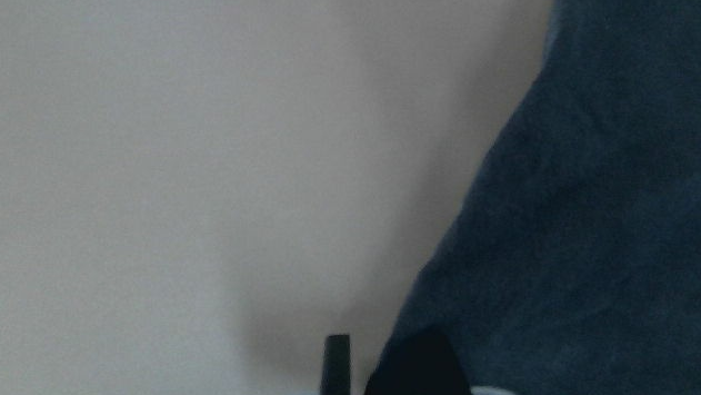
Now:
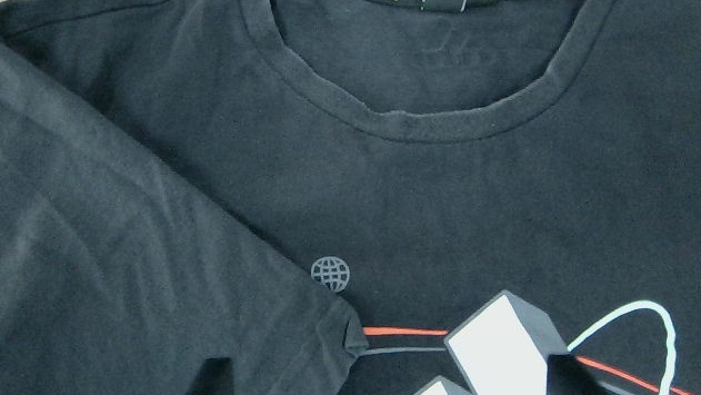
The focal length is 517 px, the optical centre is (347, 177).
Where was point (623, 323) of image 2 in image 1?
out of view
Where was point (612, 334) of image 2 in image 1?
out of view
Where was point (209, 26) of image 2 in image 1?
out of view
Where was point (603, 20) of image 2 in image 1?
out of view
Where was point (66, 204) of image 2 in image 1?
out of view
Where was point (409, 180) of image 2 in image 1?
out of view
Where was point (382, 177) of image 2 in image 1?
out of view
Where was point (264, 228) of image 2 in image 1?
out of view
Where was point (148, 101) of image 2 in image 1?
out of view
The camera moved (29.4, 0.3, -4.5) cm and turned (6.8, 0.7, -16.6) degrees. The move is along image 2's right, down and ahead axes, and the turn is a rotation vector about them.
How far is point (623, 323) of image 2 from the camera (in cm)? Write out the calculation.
In image 1: out of view, so can't triangulate
Depth by eye: about 23.6 cm
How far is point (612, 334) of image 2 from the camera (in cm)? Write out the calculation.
In image 1: out of view, so can't triangulate
Depth by eye: about 23.4 cm
